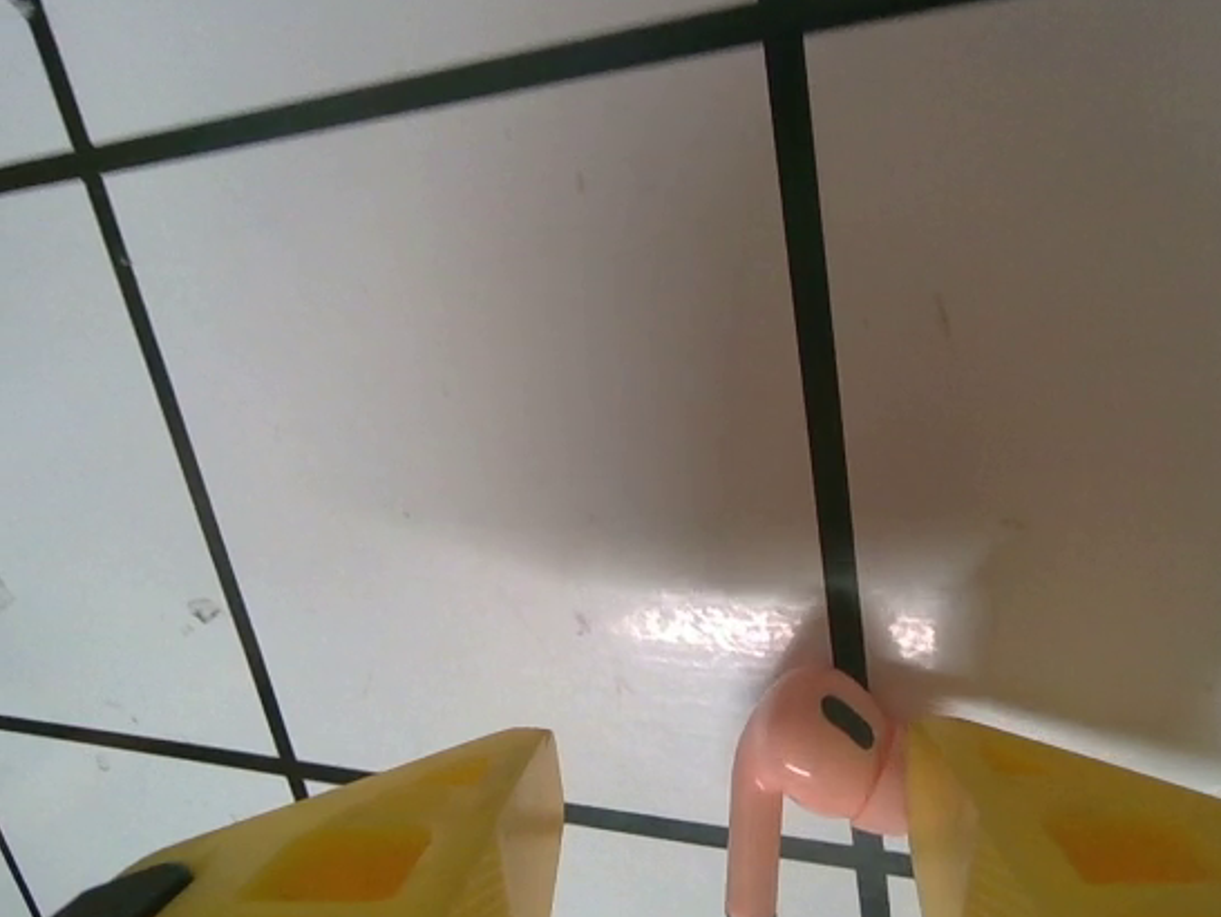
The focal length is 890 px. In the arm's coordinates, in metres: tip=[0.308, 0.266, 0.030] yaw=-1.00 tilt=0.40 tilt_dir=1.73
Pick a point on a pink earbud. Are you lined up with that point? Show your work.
Pink earbud: at (817, 748)
Spot straight below the gripper: (758, 722)
Offset right in the picture ≈ 0.008 m
Offset up in the picture ≈ -0.001 m
Picture right, in the arm's axes = (cos(yaw), sin(yaw)) = (cos(-1.00), sin(-1.00)) = (0.540, -0.841)
Picture up, in the arm's axes = (-sin(yaw), cos(yaw)) = (0.841, 0.540)
Move = offset right × picture right + offset up × picture up = 0.008 × (0.540, -0.841) + (-0.001) × (0.841, 0.540) = (0.003, -0.007) m
New position = tip + move = (0.308, 0.266) + (0.003, -0.007) = (0.311, 0.259) m
Distance to move = √(0.003² + (-0.007)²) = 0.008 m
Lined up (within 0.02 m)? 0.008 < 0.02, so yes
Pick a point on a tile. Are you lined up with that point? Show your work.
Tile: at (267, 1)
Spot straight below the gripper: (758, 722)
Offset right in the picture ≈ -0.061 m
Offset up in the picture ≈ 0.081 m
Picture right, in the arm's axes = (cos(yaw), sin(yaw)) = (cos(-1.00), sin(-1.00)) = (0.540, -0.841)
Picture up, in the arm's axes = (-sin(yaw), cos(yaw)) = (0.841, 0.540)
Move = offset right × picture right + offset up × picture up = -0.061 × (0.540, -0.841) + 0.081 × (0.841, 0.540) = (0.035, 0.095) m
New position = tip + move = (0.308, 0.266) + (0.035, 0.095) = (0.343, 0.361) m
Distance to move = √(0.035² + 0.095²) = 0.101 m
Lined up (within 0.02 m)? 0.101 ≥ 0.02, so no
